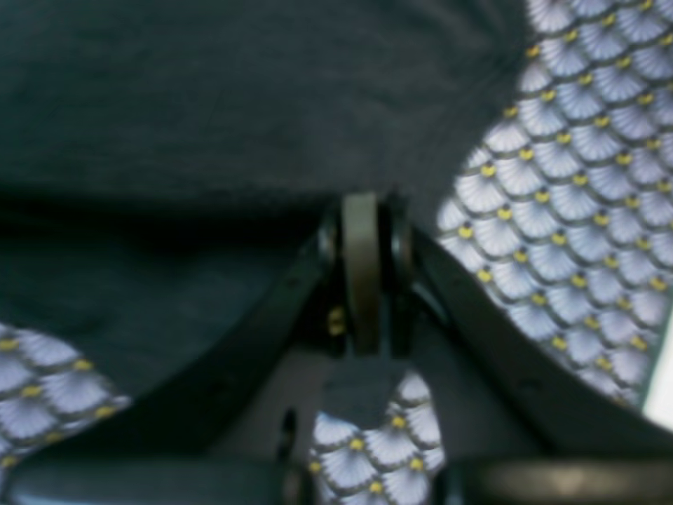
### Need depth of the spot at 454,317 from the camera. Use inches. Leave out the unit.
2.7

### Let me know the depth of the spot at 187,327. Use inches. Leave out the unit.
8.4

### How far off is the spot at 657,304 from whoever took this picture (inches)? Leave out the unit.
8.9

### Checking: how far is the spot at 112,354 from my camera right now (inches)? Leave out the unit.
8.5

### Let me know whether the spot at 225,113 is farther from the camera than 5 inches. Return a boolean.
True

### Can you estimate how far the spot at 112,354 is from the spot at 622,305 (inches)? Leave out the unit.
11.8

### Any idea how far the spot at 657,304 is from the spot at 225,113 (inches)? Leave out the unit.
11.4

### Using depth, how far is the spot at 187,327 from the spot at 662,130 (inches)? Leave out the unit.
12.3

